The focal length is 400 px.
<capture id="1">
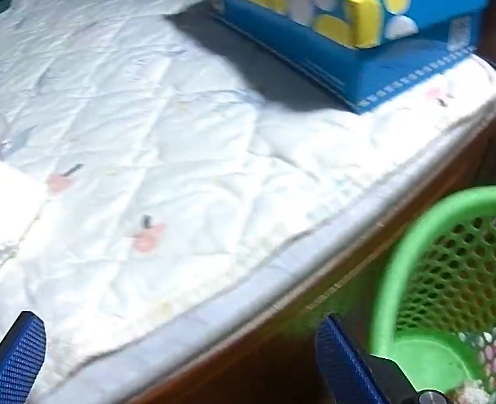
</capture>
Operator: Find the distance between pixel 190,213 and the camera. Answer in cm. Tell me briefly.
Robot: Pixel 190,213 has a depth from the camera of 23.0cm.
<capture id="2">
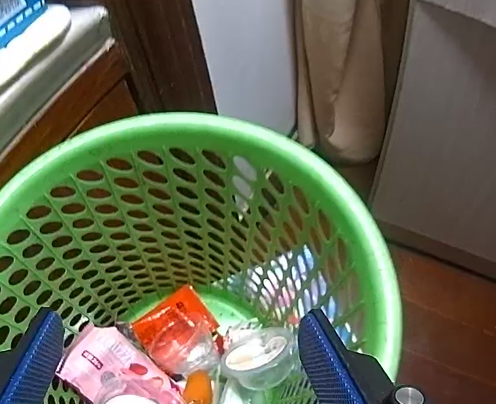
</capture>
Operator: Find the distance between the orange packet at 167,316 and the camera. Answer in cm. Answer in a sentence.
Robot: In camera coordinates, the orange packet at 167,316 has a depth of 40.9cm.
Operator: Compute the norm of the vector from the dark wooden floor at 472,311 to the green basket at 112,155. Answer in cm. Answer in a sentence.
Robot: The real-world distance between the dark wooden floor at 472,311 and the green basket at 112,155 is approximately 71.0cm.
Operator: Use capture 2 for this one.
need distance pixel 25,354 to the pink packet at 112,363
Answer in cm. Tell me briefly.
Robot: Pixel 25,354 and the pink packet at 112,363 are 26.3cm apart.
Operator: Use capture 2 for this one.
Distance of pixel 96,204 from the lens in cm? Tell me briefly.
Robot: Looking through the camera, pixel 96,204 is about 29.5cm away.
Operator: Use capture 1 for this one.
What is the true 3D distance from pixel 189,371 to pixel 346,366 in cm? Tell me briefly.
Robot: The Euclidean distance from pixel 189,371 to pixel 346,366 measures 12.8cm.
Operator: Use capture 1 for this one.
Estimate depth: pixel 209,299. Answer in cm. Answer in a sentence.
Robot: As far as I can tell, pixel 209,299 is 20.1cm from the camera.
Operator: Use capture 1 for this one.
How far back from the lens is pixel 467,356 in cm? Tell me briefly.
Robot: Along the camera's viewing axis, pixel 467,356 is 42.7cm out.
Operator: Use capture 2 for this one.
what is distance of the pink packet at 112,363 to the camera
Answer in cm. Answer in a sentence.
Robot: The range from the camera to the pink packet at 112,363 is 31.7cm.
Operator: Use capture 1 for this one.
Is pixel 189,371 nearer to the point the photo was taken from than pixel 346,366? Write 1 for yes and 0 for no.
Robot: 0
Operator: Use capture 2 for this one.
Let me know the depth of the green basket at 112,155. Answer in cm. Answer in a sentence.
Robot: The picture puts the green basket at 112,155 at a depth of 27.1cm.
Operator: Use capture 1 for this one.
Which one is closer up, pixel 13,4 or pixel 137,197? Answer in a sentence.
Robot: The nearer to the camera, of pixel 13,4 and pixel 137,197, is pixel 137,197.
